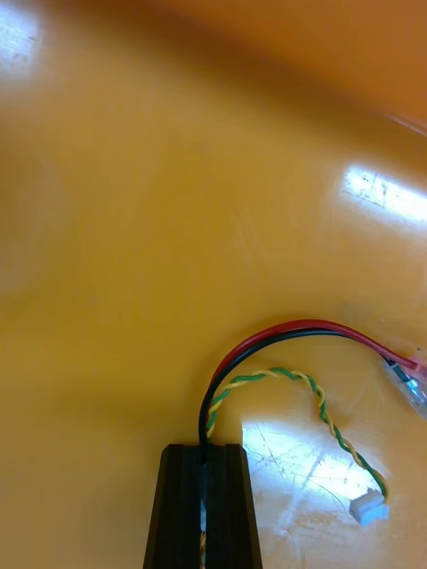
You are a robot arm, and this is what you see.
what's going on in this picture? a dark gripper is over a shiny orange-yellow surface with a bundle of red, black, yellow and green wires that end in connectors.
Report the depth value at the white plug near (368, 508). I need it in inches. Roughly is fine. 4 in.
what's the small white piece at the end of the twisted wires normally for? plugging wires into a device
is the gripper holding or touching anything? it seems to have the cable bundle between its black fingers.
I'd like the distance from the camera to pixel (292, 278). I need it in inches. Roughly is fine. 3 in.
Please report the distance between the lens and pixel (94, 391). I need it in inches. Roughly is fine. 4 in.
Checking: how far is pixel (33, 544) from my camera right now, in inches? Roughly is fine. 4 in.
